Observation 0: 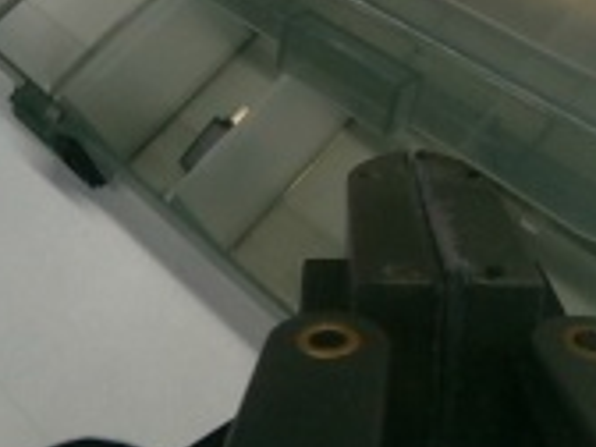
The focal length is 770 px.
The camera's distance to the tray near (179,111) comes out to 9.8 inches.
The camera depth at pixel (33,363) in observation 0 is 9.0 inches.
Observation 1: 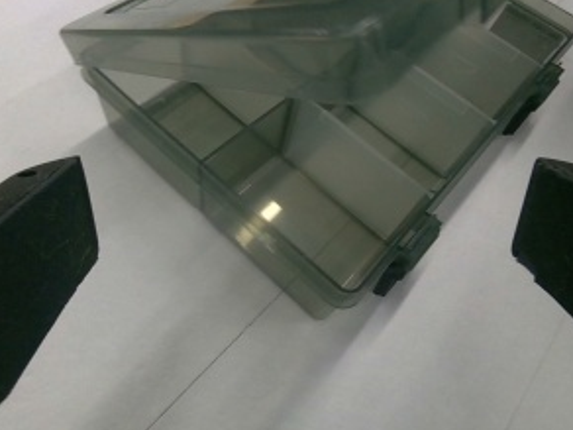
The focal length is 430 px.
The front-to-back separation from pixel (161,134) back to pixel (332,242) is 1.4 inches.
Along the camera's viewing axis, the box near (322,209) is 7.3 inches out.
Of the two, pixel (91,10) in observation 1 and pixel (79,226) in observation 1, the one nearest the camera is pixel (79,226) in observation 1.
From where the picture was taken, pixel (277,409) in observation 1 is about 5.7 inches away.
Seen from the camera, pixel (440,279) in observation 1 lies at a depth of 7.0 inches.
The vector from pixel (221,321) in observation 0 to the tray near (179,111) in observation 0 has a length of 2.8 inches.
